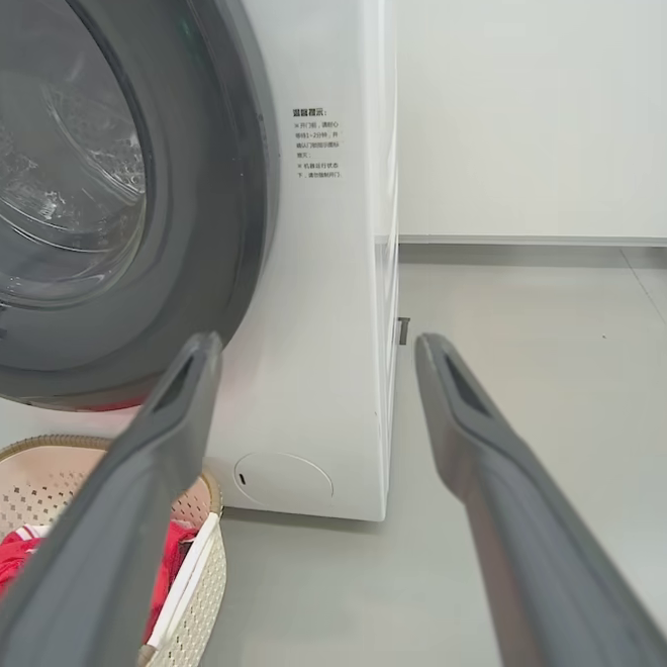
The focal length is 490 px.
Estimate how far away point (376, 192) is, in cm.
35.9
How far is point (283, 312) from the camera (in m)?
0.41
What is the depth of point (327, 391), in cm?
45.6
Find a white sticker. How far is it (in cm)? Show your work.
Pixel: (314, 129)
Endpoints: (317, 107), (320, 178)
Span in pixels = sqrt((320 - 317)**2 + (178 - 107)**2) = 71 px
Real span ~ 4.5 cm
Depth = focal length * real span / span in pixels = 490 * 4.5 / 71 = 31.1 cm
